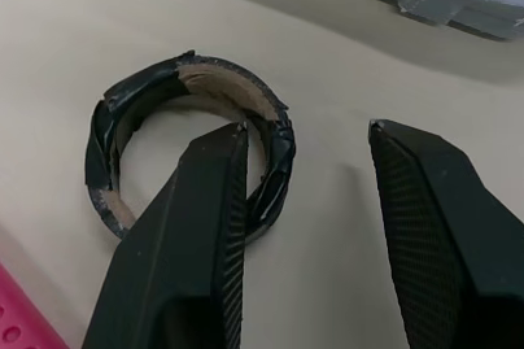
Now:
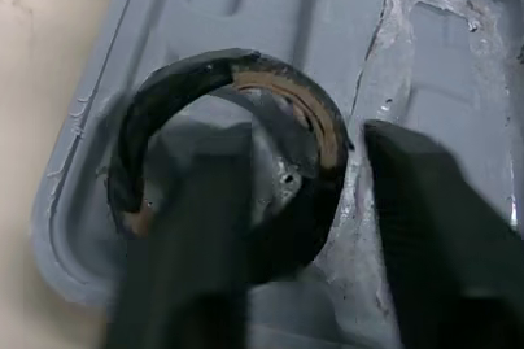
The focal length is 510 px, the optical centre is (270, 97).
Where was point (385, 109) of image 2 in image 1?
out of view
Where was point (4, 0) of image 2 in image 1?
out of view
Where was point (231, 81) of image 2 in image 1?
moved
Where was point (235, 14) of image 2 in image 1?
out of view
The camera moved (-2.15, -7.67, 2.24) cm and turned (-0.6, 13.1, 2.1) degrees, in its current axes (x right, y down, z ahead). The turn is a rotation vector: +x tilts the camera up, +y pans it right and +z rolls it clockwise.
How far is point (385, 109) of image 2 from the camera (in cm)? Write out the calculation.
Match in image 1: out of view, so can't triangulate
Depth by eye ~ 12.3 cm
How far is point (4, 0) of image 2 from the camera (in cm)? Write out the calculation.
Match in image 1: out of view, so can't triangulate
Depth by eye ~ 12.2 cm
